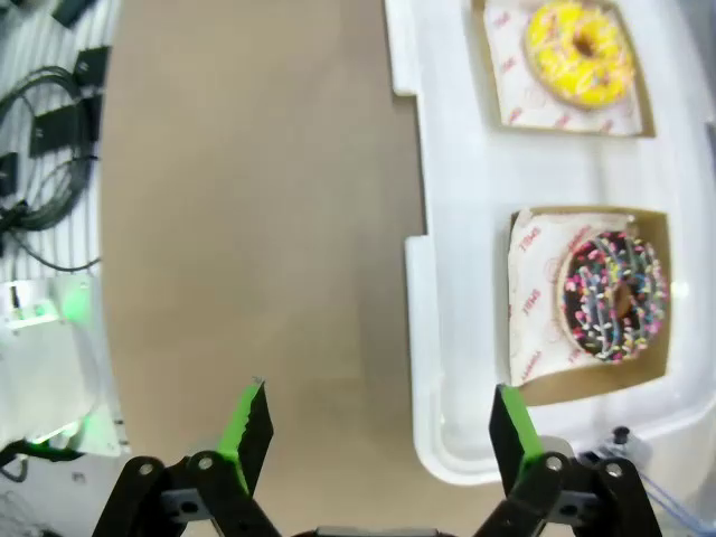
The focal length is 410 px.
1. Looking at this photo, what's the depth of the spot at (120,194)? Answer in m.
0.282
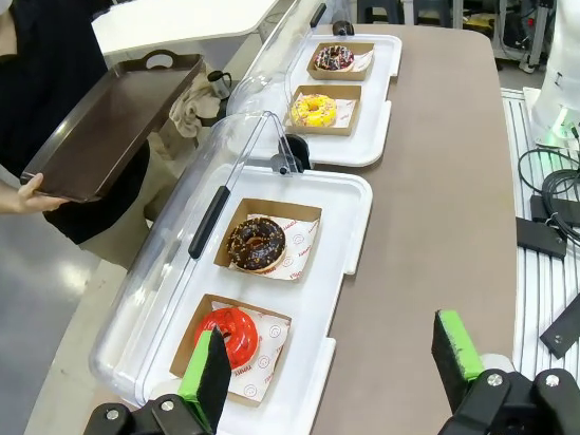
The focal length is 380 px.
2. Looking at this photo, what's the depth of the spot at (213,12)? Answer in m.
1.314
